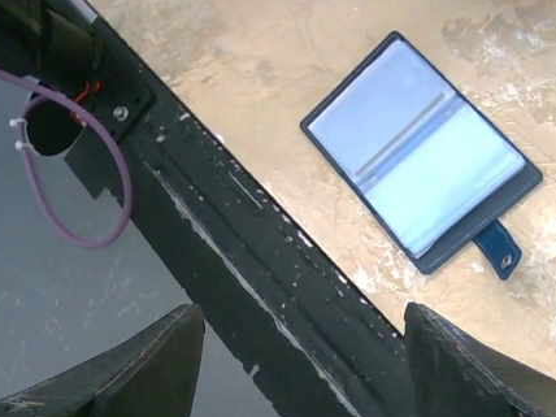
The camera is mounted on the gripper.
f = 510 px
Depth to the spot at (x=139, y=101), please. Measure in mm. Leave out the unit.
494
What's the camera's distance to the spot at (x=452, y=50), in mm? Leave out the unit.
374
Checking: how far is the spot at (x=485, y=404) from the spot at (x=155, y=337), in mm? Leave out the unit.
70
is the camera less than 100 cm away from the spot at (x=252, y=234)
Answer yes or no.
Yes.
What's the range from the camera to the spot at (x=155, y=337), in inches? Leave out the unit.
4.5
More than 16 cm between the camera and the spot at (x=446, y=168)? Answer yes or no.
Yes.
